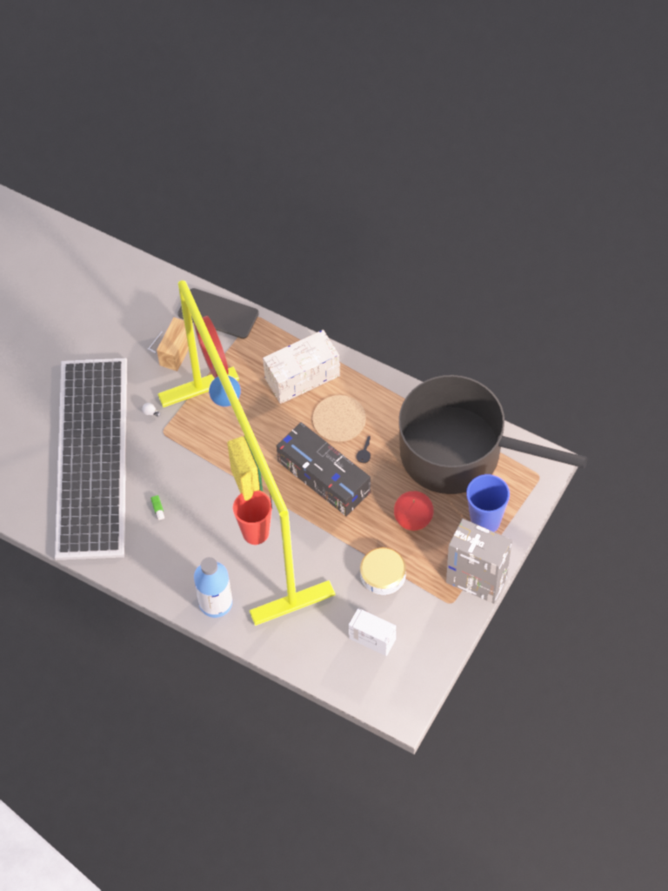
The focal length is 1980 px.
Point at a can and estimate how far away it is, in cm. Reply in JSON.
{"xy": [383, 571], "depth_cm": 367.8}
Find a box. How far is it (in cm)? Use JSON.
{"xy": [478, 560], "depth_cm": 355.6}
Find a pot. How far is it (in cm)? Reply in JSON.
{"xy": [458, 435], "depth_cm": 384.9}
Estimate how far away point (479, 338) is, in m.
4.95
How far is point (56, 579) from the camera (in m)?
4.66
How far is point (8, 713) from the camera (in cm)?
449.7
